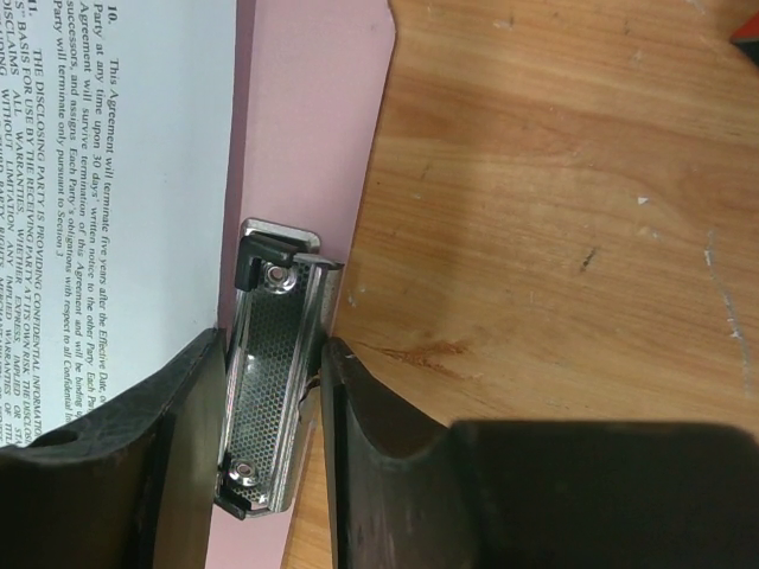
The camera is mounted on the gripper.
### How far would the fingers have to move in a straight line to touch the pink clipboard near (307, 84), in m?
Approximately 0.071 metres

### Estimate the distance from the camera to the clip near (269, 381). (in m)
Approximately 0.151 metres

